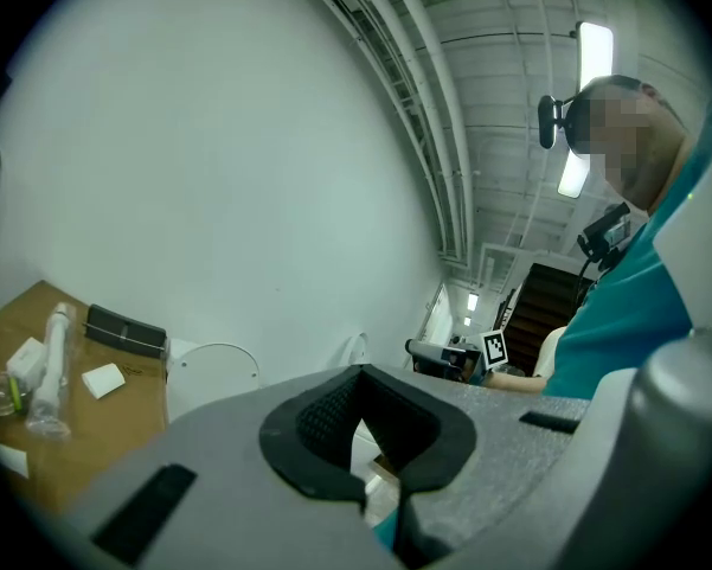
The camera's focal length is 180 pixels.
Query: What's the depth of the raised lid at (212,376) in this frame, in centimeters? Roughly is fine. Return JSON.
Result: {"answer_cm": 51}
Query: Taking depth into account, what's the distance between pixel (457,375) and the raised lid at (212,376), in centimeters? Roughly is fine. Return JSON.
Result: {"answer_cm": 76}
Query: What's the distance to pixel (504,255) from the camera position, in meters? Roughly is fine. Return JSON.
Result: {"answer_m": 2.30}
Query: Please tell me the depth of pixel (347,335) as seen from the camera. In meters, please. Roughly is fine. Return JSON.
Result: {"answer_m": 1.47}
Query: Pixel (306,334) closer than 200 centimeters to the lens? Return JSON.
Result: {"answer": true}
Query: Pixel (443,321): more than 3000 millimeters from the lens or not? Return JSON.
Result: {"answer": true}
